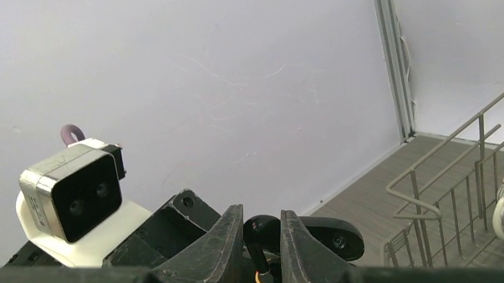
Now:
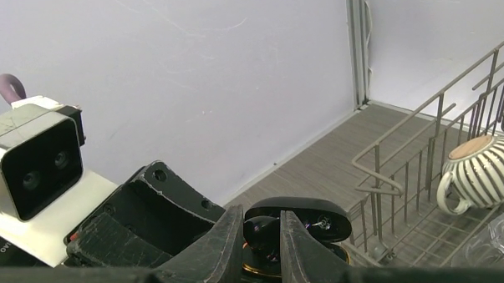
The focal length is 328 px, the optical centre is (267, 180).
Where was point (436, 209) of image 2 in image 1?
[496, 239]
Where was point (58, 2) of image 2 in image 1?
[121, 69]
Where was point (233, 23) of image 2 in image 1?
[272, 71]
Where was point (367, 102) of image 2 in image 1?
[413, 134]
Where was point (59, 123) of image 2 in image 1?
[100, 158]
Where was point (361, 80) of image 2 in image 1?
[405, 113]
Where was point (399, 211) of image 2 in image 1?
[450, 242]
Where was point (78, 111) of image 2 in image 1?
[119, 148]
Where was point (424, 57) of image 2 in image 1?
[468, 83]
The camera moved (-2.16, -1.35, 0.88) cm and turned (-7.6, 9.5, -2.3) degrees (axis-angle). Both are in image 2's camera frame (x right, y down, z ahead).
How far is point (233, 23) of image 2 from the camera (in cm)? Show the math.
Same point in image 1: (272, 71)
Lens distortion: small
Without the rotation = (272, 71) rotated by (7.6, -9.5, 2.3) degrees = (222, 18)
Disparity in x = 222 - 233 = -11 px
Pixels from centre = 222 - 267 = -45 px
Depth = (focal length * move right - pixels from centre * move ahead) / disparity = (328 * (-2.16) - (-45) * 0.88) / (-11) = (-708.48 - (-39.6)) / (-11) = -668.88 / (-11) = 60.8 cm
